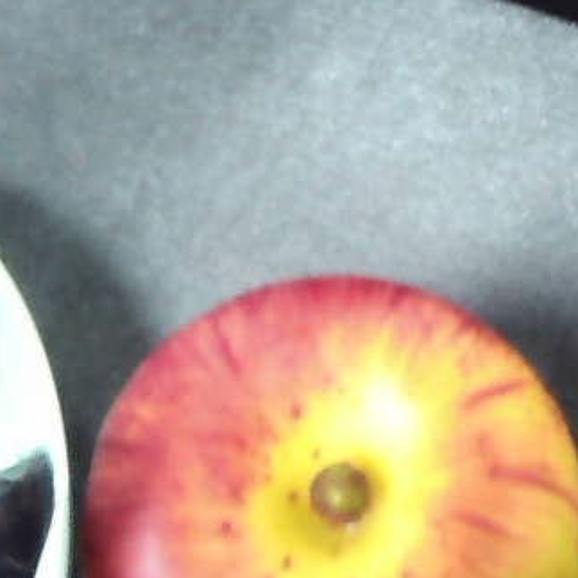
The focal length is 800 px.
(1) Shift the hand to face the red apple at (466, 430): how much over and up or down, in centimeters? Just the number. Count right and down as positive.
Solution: 1.6, -2.5
